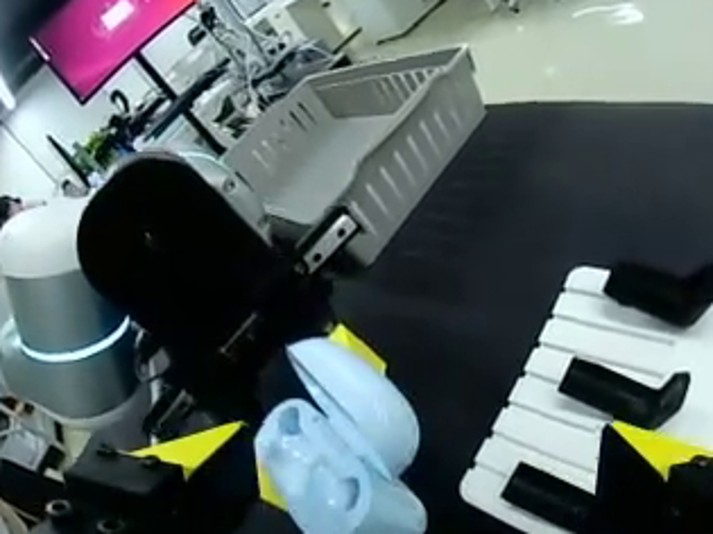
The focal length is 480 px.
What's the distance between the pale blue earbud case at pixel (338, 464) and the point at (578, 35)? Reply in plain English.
About 245.6 cm apart.

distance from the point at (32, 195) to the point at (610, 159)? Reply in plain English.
501.6 cm

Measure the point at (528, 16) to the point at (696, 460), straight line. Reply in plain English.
292.8 cm

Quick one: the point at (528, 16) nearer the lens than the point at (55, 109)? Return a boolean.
True

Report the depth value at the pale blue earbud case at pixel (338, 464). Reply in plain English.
Around 10.9 cm.

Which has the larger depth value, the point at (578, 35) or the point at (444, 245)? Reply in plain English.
Looks like the point at (578, 35).

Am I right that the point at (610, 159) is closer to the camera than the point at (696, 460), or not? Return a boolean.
False

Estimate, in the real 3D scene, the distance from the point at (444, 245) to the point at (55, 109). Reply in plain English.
Looks like 527.2 cm.

